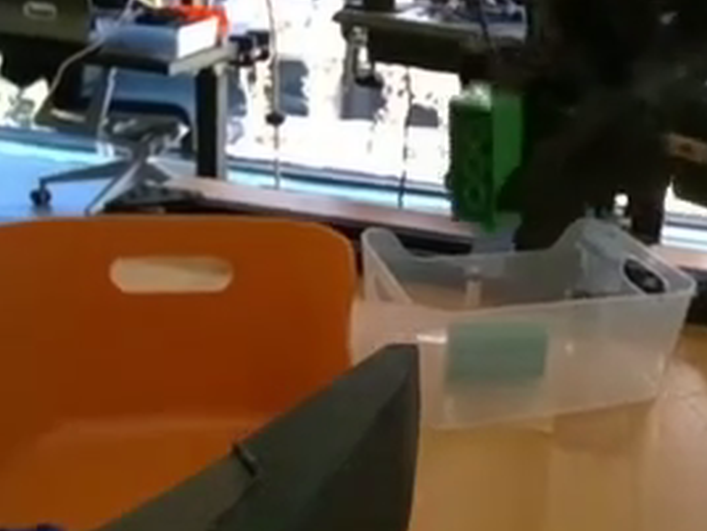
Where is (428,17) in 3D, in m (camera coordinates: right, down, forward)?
(0.107, -0.347, 1.185)

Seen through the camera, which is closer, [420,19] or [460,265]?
[460,265]

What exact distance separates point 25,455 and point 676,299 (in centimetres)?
38.3

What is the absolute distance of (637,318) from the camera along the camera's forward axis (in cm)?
52.0

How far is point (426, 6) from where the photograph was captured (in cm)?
124.9

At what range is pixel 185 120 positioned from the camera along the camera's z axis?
287.7 cm

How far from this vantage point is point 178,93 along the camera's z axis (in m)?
2.799

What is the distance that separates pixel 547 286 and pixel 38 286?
0.360m

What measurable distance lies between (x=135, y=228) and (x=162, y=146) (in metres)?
2.620

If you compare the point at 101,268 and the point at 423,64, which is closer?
the point at 101,268

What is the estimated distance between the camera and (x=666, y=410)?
21.46 inches

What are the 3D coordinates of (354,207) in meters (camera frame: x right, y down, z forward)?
(0.004, -0.055, 0.821)

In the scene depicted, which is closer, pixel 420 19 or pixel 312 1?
pixel 420 19

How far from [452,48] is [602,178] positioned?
730 mm

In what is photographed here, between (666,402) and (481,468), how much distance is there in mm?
153

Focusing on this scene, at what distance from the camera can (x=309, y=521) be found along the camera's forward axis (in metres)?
0.068

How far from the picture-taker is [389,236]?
0.616 metres

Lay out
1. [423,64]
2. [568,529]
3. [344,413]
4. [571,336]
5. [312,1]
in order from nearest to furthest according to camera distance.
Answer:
1. [344,413]
2. [568,529]
3. [571,336]
4. [423,64]
5. [312,1]

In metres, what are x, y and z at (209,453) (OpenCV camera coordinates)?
(-0.075, 0.102, 0.490)

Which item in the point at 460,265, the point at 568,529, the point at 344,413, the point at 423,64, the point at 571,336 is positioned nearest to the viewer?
the point at 344,413

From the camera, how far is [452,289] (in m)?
0.629

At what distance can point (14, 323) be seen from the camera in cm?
47.2
